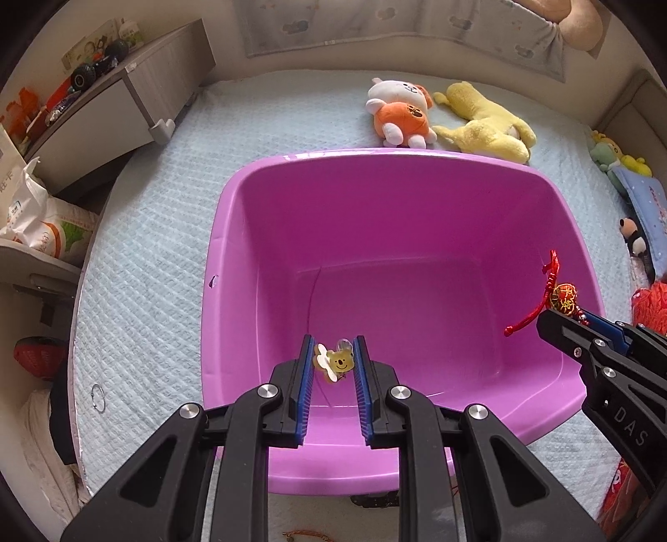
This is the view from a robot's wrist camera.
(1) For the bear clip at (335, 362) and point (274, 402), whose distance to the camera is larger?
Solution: The bear clip at (335, 362)
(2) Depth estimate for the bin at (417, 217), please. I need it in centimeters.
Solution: 27.9 centimeters
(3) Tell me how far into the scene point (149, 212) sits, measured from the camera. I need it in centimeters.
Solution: 40.8 centimeters
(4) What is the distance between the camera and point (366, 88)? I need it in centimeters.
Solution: 55.0 centimeters
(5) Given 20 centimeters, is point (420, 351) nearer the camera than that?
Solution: No
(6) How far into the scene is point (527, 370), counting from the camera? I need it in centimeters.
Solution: 24.6 centimeters
